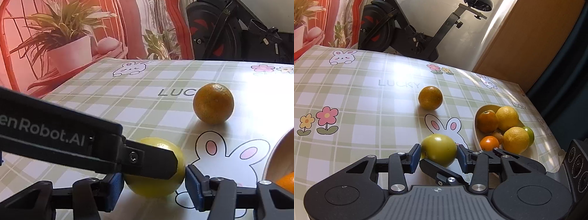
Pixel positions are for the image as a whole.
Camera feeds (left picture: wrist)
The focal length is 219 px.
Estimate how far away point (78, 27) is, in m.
0.59
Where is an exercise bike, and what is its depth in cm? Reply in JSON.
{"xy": [228, 20], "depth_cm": 96.2}
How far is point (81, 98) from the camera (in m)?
0.37
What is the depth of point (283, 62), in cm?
84.1
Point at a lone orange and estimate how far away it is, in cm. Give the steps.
Pixel: (213, 103)
Opposite edges: (192, 104), (234, 104)
Span in pixels = 234 − 192 = 42 px
Physical span ≈ 4.3 cm
Distance = focal length × physical span / span in pixels = 219 × 4.3 / 42 = 22.4 cm
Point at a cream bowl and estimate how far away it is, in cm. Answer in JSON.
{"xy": [272, 157], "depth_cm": 13.9}
